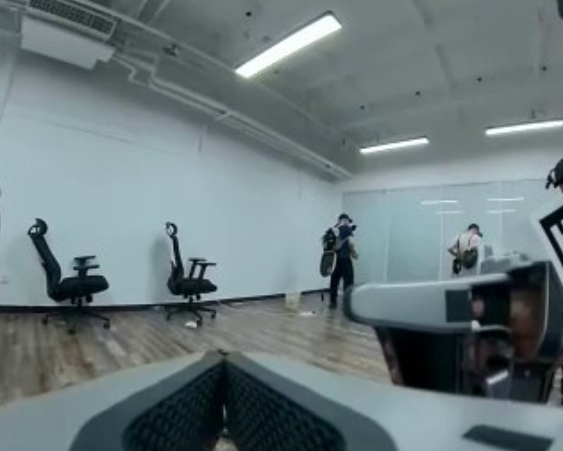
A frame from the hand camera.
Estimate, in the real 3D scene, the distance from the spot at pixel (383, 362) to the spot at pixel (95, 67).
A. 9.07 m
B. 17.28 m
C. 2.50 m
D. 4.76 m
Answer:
D.
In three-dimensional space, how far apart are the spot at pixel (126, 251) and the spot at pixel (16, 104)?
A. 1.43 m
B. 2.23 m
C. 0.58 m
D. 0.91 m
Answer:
B.
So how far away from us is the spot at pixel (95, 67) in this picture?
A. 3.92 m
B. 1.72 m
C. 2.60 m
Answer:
C.
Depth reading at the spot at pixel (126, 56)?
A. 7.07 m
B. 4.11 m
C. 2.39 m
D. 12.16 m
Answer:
C.
